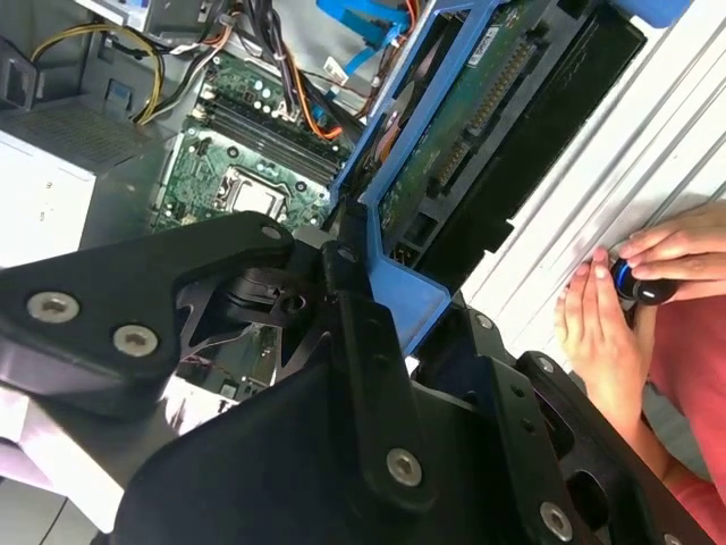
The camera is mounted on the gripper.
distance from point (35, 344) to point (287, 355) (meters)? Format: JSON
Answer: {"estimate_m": 0.058}
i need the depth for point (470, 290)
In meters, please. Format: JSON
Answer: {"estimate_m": 0.536}
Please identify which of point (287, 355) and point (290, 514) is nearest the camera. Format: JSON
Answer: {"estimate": "point (290, 514)"}
